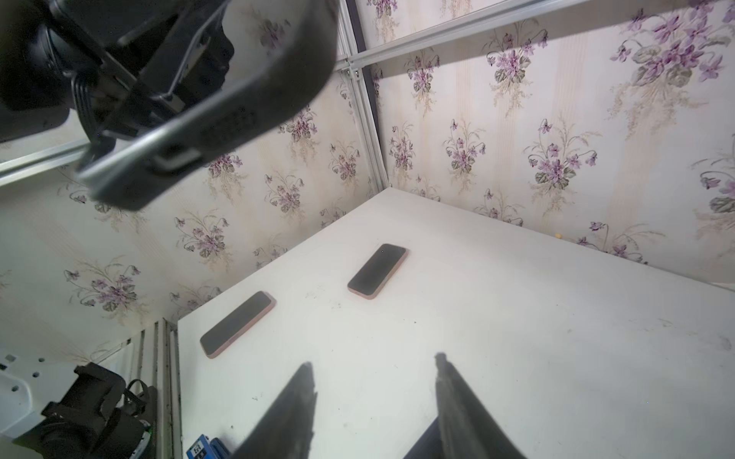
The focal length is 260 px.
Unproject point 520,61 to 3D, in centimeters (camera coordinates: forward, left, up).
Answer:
(49.0, -28.0, 29.5)

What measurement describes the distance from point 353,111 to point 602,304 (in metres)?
0.752

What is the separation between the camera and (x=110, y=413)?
35.2cm

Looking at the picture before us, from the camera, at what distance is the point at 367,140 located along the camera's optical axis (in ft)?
2.849

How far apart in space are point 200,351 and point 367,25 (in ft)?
2.862

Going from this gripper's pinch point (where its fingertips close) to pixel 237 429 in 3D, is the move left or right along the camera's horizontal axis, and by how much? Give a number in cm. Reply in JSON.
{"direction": "left", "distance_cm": 20.0}

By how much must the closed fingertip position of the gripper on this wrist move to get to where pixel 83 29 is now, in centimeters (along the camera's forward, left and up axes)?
(2.8, 13.6, 13.8)

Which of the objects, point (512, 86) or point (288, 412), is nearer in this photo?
point (288, 412)

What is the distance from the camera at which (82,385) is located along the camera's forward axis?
339mm

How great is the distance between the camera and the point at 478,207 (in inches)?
26.56

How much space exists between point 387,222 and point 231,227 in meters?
0.428

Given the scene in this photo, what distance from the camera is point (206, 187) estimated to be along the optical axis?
0.645 metres

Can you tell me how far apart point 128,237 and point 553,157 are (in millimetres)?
916

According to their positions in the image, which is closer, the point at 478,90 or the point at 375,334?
the point at 375,334

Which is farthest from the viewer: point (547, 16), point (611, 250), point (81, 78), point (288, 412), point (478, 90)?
point (478, 90)

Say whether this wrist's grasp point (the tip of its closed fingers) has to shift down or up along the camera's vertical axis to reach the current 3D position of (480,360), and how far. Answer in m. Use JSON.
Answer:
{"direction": "down", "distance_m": 0.129}

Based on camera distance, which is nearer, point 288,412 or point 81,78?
point 288,412

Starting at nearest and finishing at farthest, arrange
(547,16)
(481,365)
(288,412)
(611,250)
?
(288,412) → (481,365) → (547,16) → (611,250)

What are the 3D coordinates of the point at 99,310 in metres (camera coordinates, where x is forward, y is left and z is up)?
(0.577, 0.613, -0.176)

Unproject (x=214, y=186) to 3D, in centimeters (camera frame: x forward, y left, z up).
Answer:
(65.4, 40.2, 9.7)

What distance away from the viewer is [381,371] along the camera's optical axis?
1.297 feet

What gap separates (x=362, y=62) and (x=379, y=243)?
464 millimetres

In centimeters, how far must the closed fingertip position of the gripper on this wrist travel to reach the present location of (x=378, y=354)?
35.5

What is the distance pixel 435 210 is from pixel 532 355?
1.364 feet

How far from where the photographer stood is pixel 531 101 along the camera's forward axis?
1.647 ft

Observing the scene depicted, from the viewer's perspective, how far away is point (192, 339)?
22.07 inches

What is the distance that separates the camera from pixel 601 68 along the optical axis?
0.406 meters
